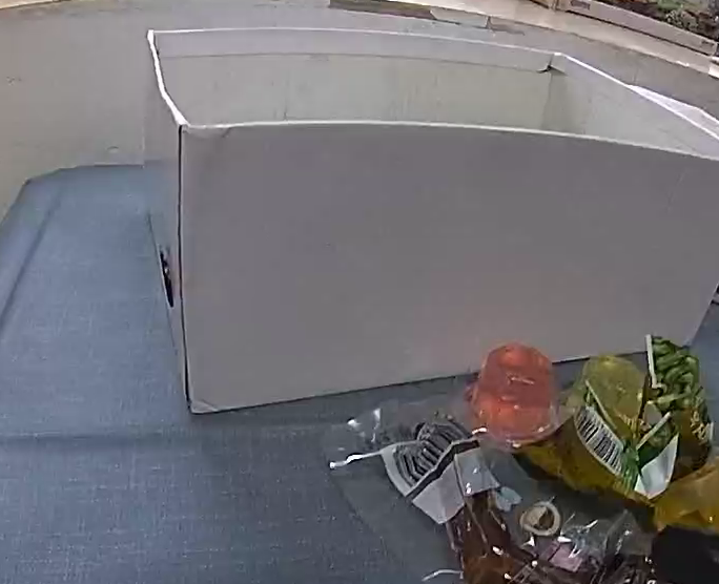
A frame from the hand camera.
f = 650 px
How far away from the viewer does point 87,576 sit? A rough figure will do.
I'd estimate 183 mm.

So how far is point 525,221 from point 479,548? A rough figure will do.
Around 130 mm, point to point.

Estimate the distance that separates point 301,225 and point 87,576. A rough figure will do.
About 138 mm apart.

